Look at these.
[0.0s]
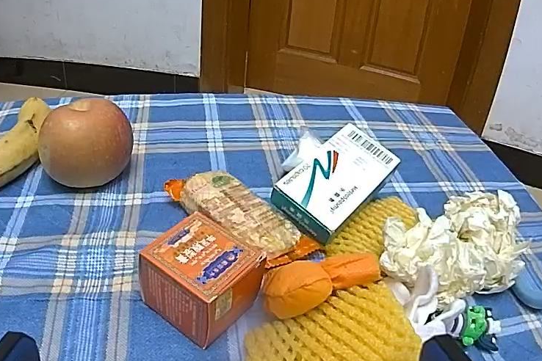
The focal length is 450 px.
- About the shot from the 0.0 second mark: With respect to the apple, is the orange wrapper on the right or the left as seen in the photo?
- Right.
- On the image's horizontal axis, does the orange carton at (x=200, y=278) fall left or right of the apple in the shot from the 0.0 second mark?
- Right.
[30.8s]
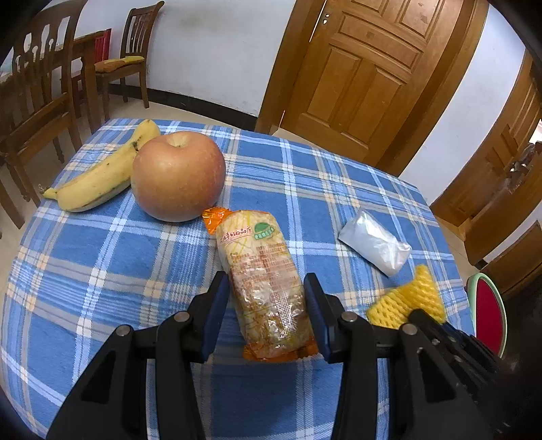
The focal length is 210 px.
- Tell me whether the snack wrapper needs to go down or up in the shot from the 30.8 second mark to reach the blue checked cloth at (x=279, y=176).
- Up.
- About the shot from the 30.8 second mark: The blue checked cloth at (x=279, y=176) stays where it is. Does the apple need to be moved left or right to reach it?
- Right.
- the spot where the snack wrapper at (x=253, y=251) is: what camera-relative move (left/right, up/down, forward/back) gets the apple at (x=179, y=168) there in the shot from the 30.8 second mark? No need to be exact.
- Right: 45 millimetres, down: 48 millimetres and back: 0 millimetres.
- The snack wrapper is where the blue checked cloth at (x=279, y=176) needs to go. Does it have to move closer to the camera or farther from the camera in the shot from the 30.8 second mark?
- Closer.
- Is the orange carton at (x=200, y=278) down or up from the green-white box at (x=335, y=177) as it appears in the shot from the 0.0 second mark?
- Down.
